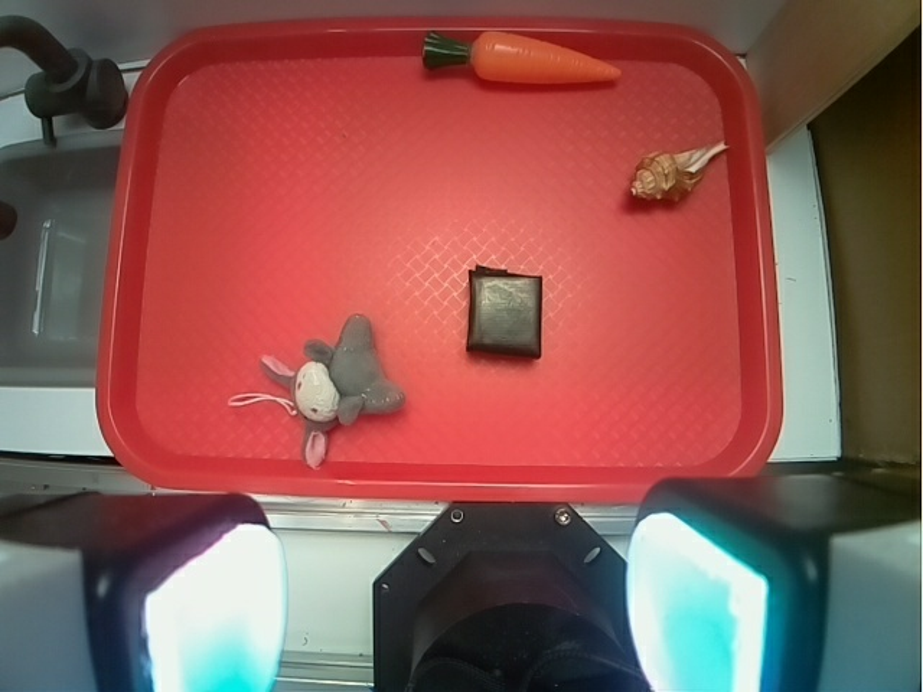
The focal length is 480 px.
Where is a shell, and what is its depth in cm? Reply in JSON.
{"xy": [665, 175], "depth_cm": 27.4}
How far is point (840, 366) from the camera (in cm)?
28.9
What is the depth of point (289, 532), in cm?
28.5
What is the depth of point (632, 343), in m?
0.291
